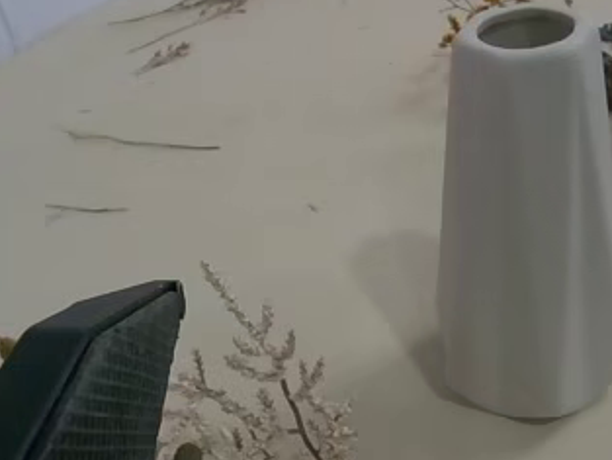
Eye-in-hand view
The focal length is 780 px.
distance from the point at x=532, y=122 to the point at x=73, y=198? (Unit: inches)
about 13.5 in
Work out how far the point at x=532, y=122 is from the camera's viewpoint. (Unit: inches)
about 8.9 in
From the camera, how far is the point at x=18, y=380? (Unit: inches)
about 2.9 in
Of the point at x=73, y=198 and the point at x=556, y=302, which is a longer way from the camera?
the point at x=73, y=198
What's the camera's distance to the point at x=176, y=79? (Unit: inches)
about 24.9 in
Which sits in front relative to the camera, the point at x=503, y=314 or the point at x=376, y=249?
the point at x=503, y=314
